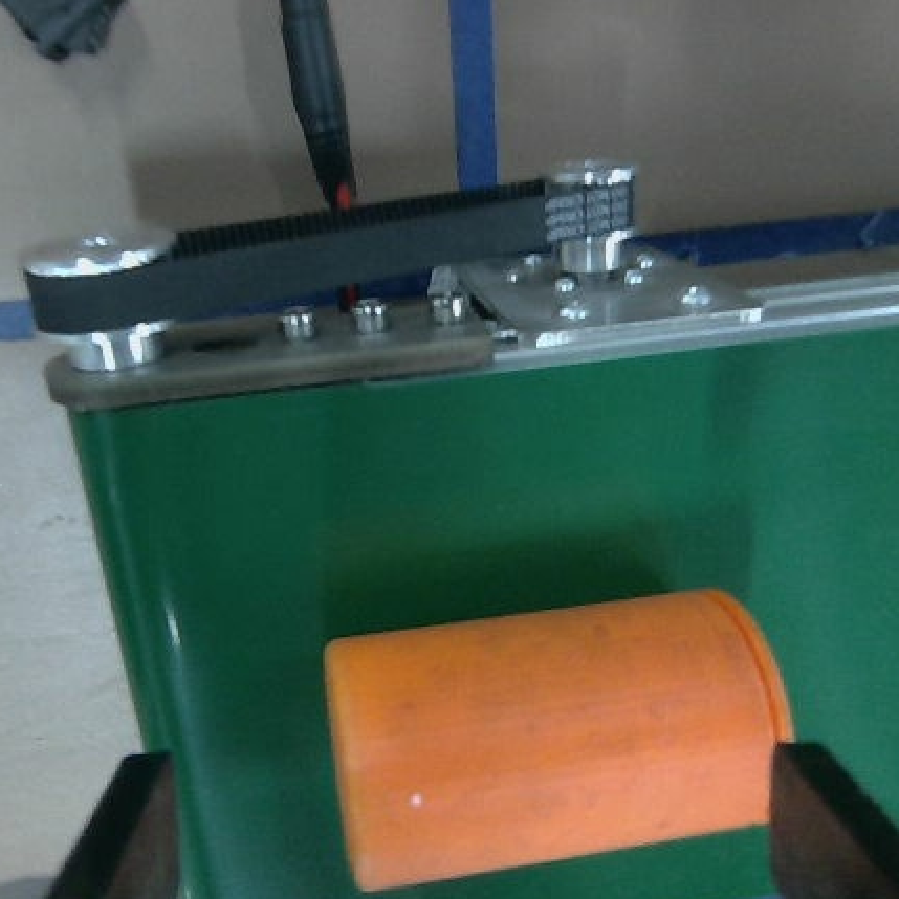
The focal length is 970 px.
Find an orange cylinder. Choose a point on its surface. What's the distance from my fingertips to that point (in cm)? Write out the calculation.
Where the fingertips would meet: pixel (464, 769), depth ~ 16.0 cm
Orange cylinder: pixel (589, 730), depth ~ 17.6 cm
Ahead = object depth - fingertip depth = 17.6 - 16.0 = 1.6 cm
Right of the fingertips ~ 2.4 cm
Down from the fingertips ~ -0.1 cm
Straight-line distance = sqrt(ahead**2 + right**2 + down**2) = sqrt(1.6**2 + 2.4**2 + (-0.1)**2) = 2.9 cm
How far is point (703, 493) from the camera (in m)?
0.200
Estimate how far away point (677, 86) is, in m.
0.238
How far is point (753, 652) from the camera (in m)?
0.184
